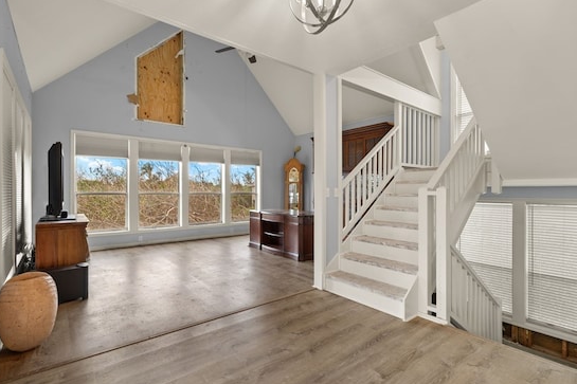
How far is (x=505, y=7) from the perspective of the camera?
2217mm

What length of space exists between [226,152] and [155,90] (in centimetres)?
204

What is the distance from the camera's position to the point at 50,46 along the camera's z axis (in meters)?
4.17

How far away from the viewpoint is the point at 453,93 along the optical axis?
5492mm

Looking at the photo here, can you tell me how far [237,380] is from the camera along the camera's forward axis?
1.89 meters

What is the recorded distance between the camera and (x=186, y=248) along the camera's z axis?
6.32 m

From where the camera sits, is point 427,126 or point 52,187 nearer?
point 52,187

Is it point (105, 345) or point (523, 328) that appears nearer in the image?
point (105, 345)

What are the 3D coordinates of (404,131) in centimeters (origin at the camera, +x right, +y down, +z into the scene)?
(192, -99, 502)

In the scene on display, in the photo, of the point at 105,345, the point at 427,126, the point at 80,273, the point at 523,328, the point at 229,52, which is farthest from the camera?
the point at 229,52

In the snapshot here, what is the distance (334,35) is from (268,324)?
103 inches

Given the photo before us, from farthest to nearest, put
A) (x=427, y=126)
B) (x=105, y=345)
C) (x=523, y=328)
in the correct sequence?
1. (x=427, y=126)
2. (x=523, y=328)
3. (x=105, y=345)

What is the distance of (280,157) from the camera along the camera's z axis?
8.96m

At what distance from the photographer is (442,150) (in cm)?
566

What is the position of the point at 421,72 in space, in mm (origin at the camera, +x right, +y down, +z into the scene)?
(2308, -2061, 5267)

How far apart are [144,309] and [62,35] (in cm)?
359

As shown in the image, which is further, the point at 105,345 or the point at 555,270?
the point at 555,270

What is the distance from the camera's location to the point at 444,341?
7.66 feet

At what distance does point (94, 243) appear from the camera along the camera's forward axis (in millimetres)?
6140

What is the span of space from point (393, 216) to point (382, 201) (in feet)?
1.41

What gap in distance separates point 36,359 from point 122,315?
753 mm

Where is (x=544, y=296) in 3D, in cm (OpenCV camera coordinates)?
(348, 142, 399)

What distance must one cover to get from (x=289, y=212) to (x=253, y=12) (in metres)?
3.68
